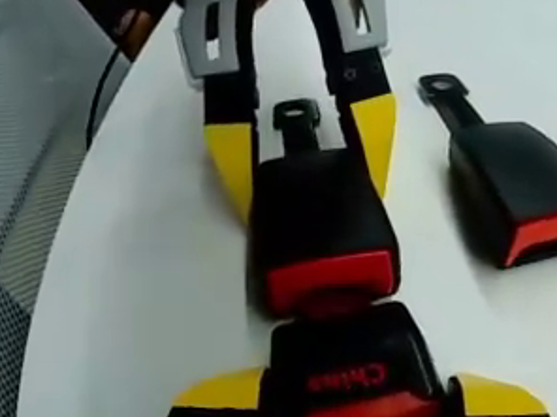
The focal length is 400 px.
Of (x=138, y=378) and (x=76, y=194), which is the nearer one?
(x=138, y=378)

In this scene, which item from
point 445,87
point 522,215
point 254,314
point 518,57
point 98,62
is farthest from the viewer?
point 98,62

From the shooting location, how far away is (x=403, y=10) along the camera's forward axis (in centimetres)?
36.0

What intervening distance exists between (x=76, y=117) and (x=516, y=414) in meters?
0.349

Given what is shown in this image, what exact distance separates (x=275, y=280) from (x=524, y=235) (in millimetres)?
91

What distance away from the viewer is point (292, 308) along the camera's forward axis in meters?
0.137

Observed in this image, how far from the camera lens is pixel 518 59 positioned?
256mm

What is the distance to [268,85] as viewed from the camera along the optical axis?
283 mm

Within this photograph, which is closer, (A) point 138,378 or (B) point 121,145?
(A) point 138,378

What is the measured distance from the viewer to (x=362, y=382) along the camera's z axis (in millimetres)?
103

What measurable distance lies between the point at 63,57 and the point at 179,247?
241 millimetres

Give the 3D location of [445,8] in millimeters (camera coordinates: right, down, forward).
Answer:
(168, -214, 354)

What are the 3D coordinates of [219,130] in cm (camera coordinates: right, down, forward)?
(-2.7, -3.4, 17.1)

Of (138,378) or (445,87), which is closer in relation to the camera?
(138,378)

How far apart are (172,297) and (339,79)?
0.399 feet

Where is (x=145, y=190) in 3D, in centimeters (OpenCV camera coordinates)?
(-7.8, -1.0, 22.4)

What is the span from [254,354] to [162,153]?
0.505 feet

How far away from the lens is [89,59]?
33.0cm

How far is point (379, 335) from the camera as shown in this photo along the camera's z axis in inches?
4.55

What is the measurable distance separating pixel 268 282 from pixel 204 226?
70mm

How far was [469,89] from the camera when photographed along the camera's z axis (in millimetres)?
235

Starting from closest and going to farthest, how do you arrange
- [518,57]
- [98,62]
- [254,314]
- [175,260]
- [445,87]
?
[254,314] < [175,260] < [445,87] < [518,57] < [98,62]

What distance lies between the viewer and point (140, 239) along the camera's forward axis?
0.196m
